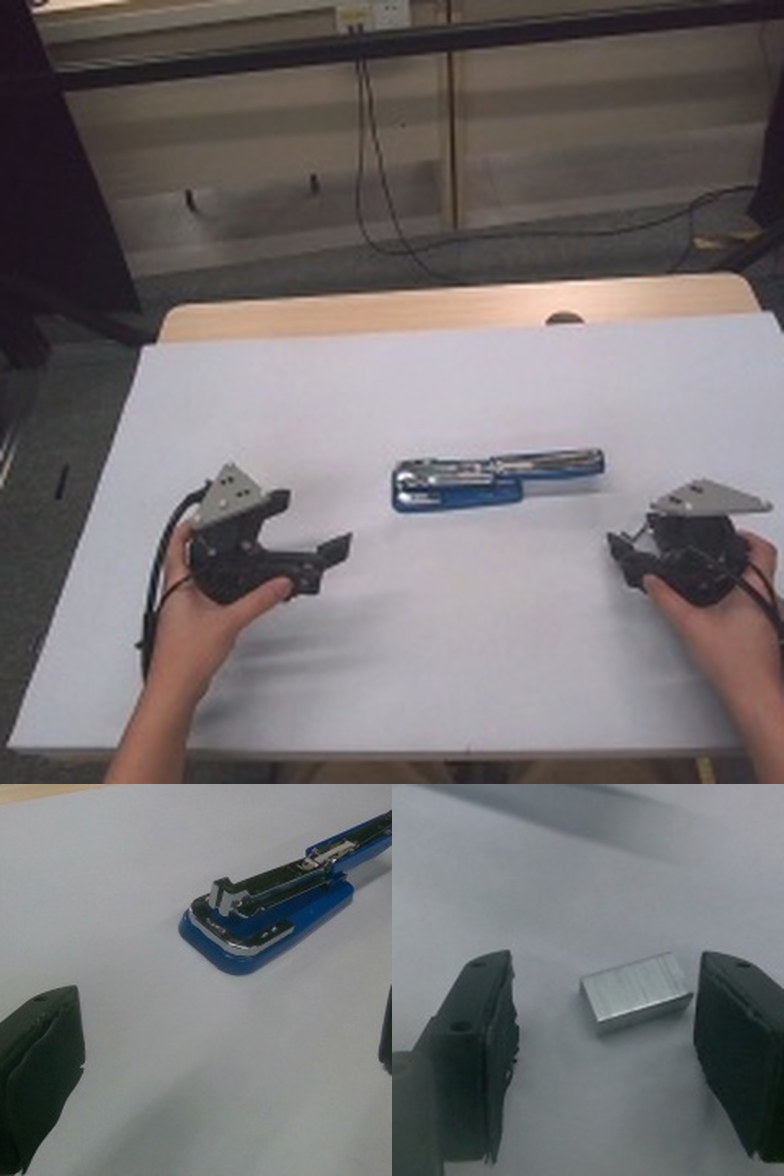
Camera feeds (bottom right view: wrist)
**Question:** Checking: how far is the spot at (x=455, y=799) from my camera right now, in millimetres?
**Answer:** 150 millimetres

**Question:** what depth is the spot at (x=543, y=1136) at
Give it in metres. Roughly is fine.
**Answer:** 0.10 metres

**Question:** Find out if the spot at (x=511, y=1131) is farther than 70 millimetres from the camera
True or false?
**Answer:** true

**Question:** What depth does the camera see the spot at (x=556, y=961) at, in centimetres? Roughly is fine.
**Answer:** 12 centimetres

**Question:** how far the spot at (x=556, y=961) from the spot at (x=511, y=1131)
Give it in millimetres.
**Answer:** 44 millimetres

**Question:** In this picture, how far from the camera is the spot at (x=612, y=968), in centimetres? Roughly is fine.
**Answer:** 11 centimetres

